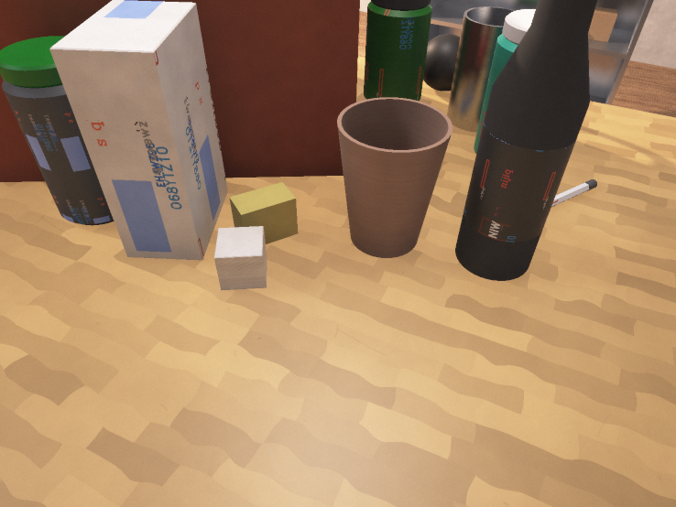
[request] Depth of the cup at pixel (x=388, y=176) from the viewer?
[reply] 339 mm.
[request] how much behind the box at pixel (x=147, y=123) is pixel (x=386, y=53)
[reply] Estimated 231 mm.
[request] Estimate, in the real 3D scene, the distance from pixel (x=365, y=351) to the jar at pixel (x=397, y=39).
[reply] Roughly 362 mm.
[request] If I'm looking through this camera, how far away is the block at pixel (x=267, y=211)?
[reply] 394 mm.
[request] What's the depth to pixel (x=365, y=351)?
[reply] Looks like 334 mm.
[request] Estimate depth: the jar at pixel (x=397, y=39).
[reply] 537 mm from the camera.
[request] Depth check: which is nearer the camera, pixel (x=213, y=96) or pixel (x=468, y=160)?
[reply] Pixel (x=213, y=96), I think.
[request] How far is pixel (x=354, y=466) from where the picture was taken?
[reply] Maybe 276 mm.
